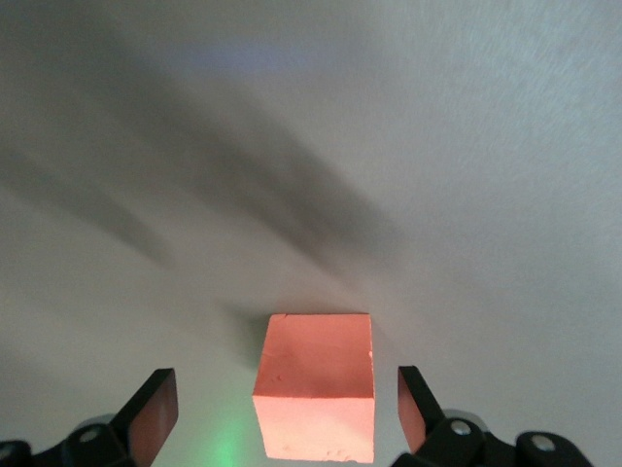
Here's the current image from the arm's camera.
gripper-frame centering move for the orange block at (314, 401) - Right by 1.1 cm, down by 2.2 cm
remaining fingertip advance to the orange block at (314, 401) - 1.3 cm
